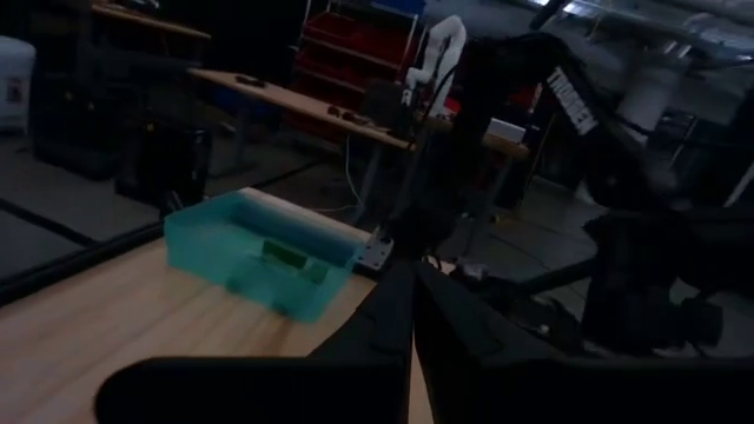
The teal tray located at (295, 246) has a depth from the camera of 66.7 centimeters.
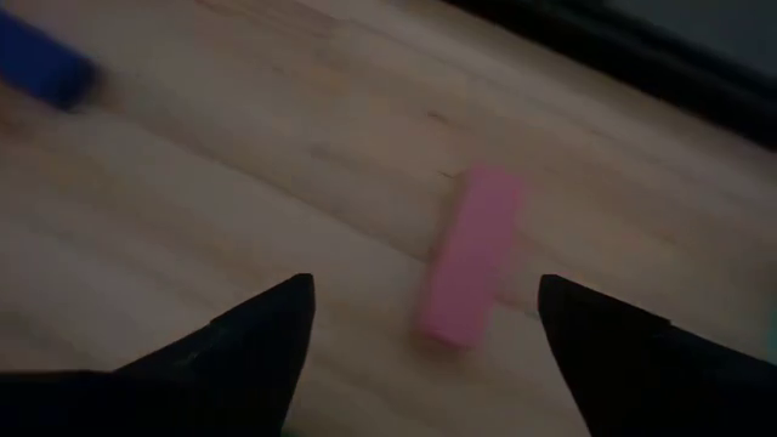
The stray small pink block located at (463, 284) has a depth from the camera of 15.1 centimeters.
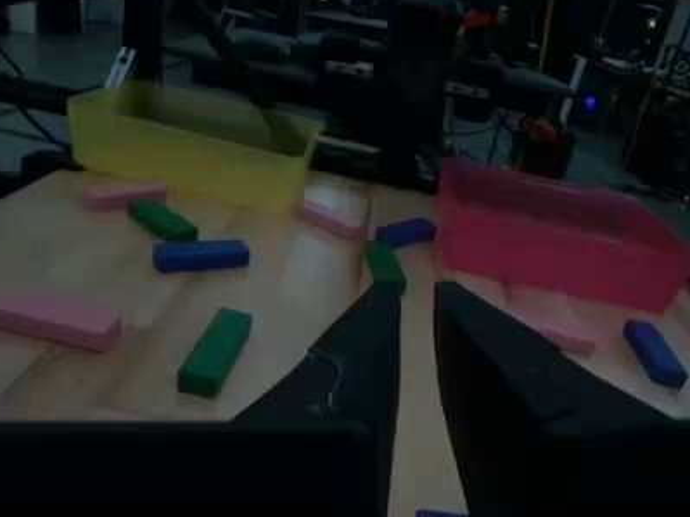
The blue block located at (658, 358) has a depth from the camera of 45.1 centimeters.
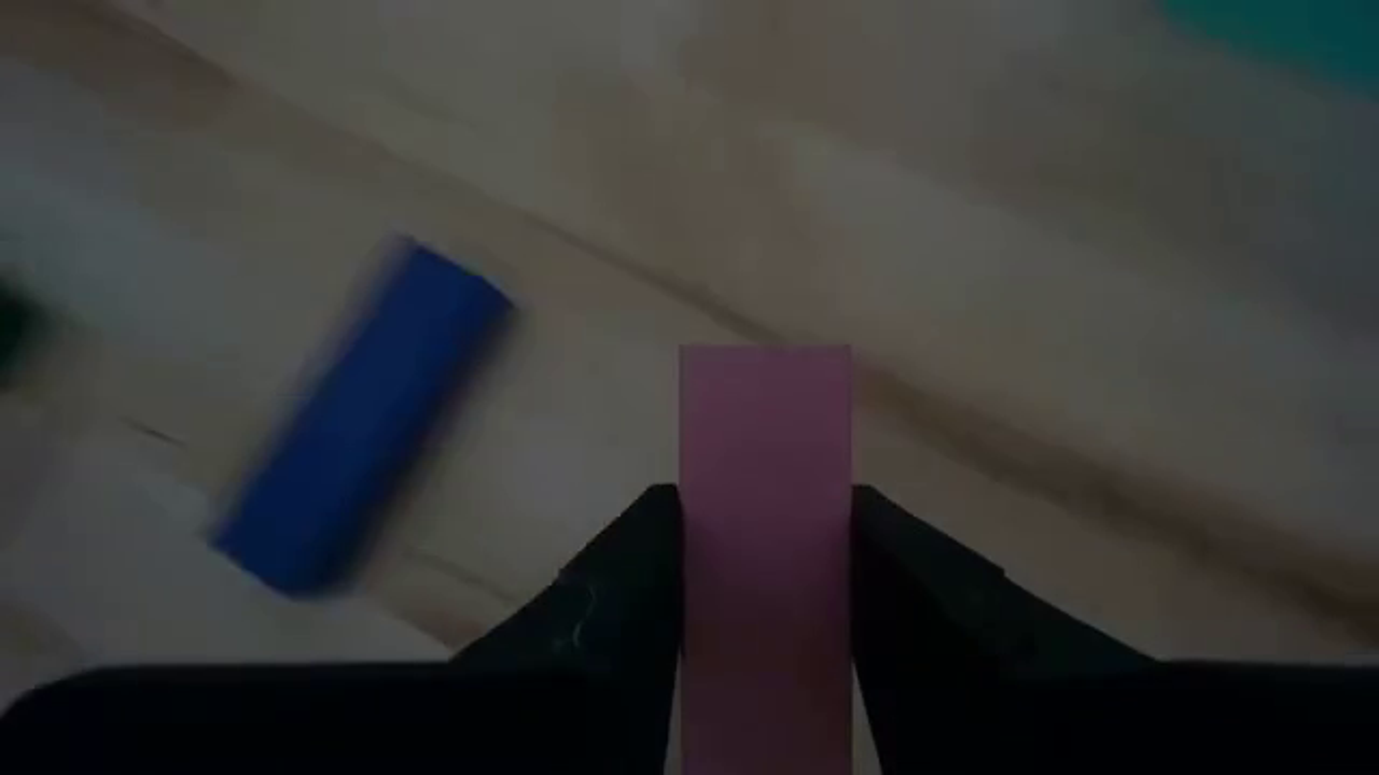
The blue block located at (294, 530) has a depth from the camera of 13.5 centimeters.
